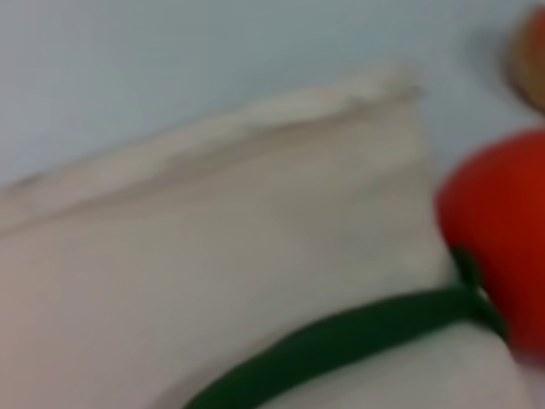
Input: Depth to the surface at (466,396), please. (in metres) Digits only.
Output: 0.297
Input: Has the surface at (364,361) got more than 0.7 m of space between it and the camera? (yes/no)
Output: No
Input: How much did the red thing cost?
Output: The photo can't tell me its price.
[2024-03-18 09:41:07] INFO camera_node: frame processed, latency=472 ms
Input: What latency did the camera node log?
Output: 472 ms
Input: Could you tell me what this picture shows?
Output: It's a blurry close-up of a long green object that looks like a chili pepper or bean lying on cream-coloured cloth, with a round red object that looks like a tomato and part of a brownish object at the right.
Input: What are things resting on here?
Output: A cream cloth on a pale grey surface.
